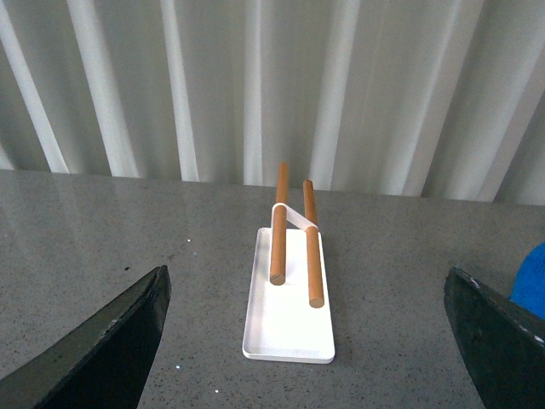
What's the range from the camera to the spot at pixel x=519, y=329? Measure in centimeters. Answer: 7.4
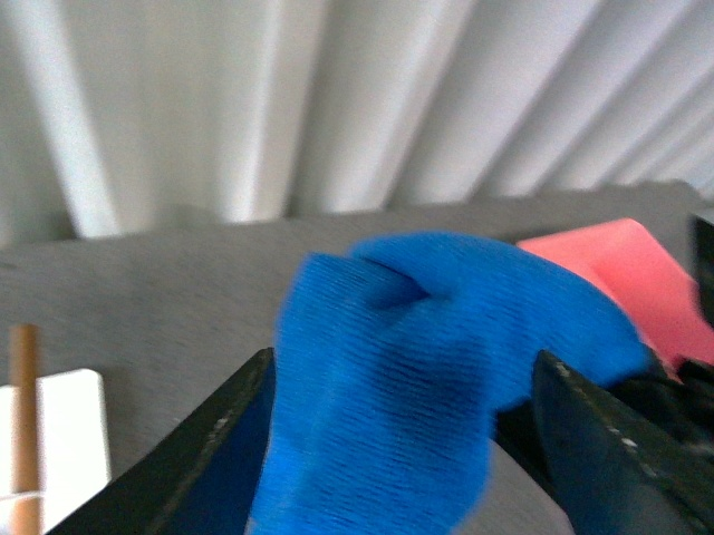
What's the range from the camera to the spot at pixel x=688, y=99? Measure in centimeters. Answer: 75.0
